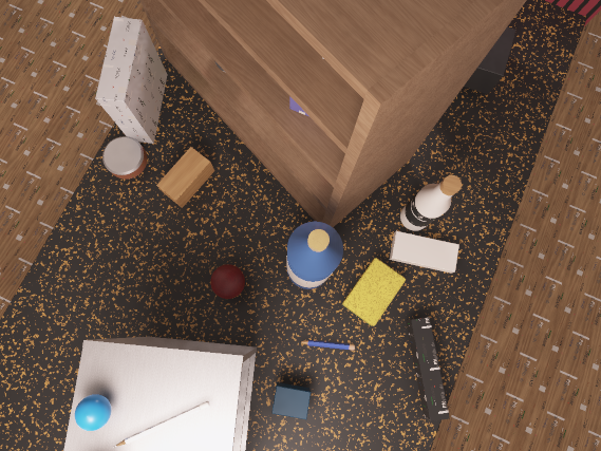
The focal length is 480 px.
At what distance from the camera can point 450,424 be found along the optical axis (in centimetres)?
174.7

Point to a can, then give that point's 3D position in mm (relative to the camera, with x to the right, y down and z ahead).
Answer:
(125, 157), at (-361, -139, 974)

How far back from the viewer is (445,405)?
88.3 centimetres

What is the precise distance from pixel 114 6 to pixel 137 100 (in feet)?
4.830

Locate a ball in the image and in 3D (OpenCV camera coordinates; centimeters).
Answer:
[93, 412], at (-25.1, 22.7, 57.4)

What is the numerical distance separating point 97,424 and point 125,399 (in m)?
0.047

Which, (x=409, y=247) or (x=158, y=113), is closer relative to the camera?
(x=409, y=247)

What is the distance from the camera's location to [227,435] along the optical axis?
2.008 ft

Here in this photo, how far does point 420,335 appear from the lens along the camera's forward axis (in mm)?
909

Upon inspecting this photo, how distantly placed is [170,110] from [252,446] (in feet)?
2.328

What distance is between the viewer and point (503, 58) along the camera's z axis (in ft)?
3.273

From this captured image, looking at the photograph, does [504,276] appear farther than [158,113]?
Yes

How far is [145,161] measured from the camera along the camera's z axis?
39.08 inches

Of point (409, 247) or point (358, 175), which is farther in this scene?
point (409, 247)

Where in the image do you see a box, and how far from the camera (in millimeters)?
(132,80), 856 millimeters

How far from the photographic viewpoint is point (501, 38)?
1.008 meters

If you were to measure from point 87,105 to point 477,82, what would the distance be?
1590mm

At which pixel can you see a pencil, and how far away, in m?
[164,424], 0.606 m

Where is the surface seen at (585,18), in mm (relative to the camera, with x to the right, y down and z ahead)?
(661, -480, 1116)

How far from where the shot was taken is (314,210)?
0.980 meters

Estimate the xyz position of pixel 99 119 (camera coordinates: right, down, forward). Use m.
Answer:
(-0.832, -0.438, 1.956)
